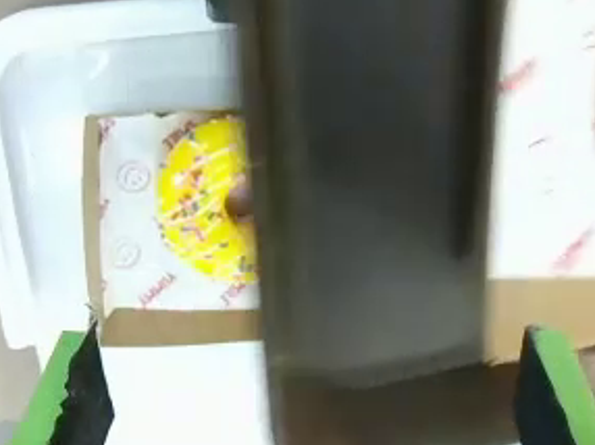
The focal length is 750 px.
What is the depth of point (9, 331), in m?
0.38
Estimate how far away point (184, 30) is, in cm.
36.1
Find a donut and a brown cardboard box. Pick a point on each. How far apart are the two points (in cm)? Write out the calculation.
Donut: pixel (204, 163), depth ≈ 36.8 cm
Brown cardboard box: pixel (132, 329), depth ≈ 40.0 cm
Difference in the image plane ≈ 10.4 cm
Depth difference = 40.0 - 36.8 = 3.2 cm
Distance = √(difference in the image plane² + depth difference²) = √(10.4² + 3.2²) = 10.9 cm
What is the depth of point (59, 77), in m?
0.37
